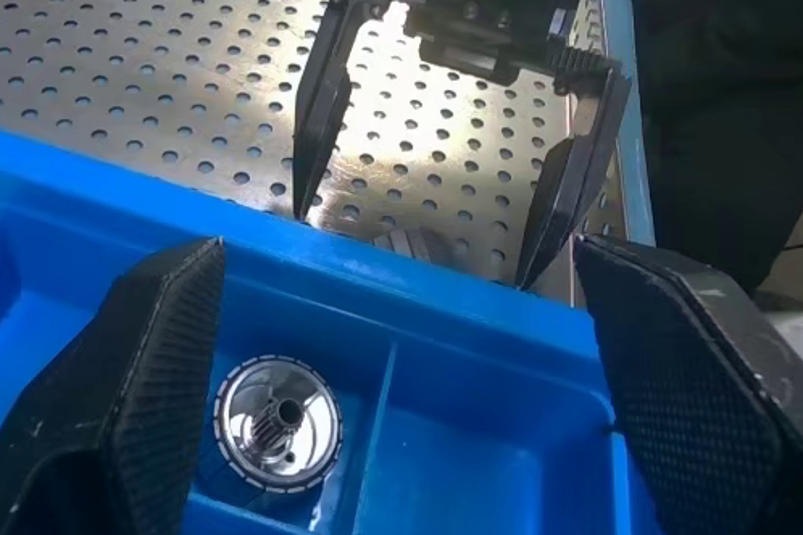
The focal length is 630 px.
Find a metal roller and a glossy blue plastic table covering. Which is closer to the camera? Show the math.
Metal roller: at (274, 450), depth ≈ 15.5 cm
Glossy blue plastic table covering: at (482, 469), depth ≈ 17.8 cm
Compare the depths: 15.5 < 17.8
Closer: metal roller
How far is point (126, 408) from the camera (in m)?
0.063
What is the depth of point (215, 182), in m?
0.250
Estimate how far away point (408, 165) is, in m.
0.277
